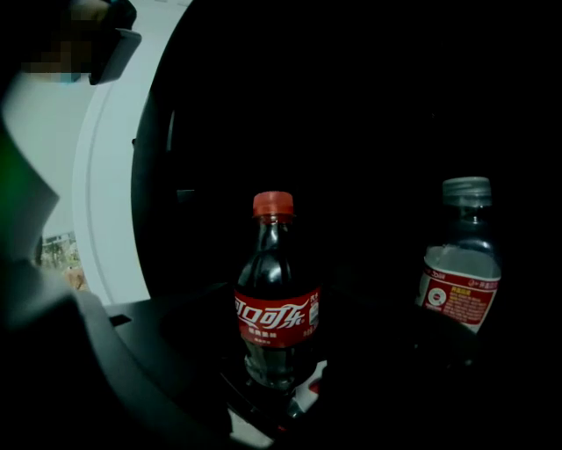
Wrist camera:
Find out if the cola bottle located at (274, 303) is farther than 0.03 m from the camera yep
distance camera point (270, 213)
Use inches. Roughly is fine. Its depth is about 3 in.
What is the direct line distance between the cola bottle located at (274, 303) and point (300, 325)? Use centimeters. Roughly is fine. Looks like 2 cm.
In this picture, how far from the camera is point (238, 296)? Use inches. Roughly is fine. 3 in from the camera.
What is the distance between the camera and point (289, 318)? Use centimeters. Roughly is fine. Its depth is about 6 cm.
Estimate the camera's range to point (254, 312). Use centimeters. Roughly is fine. Approximately 6 cm.
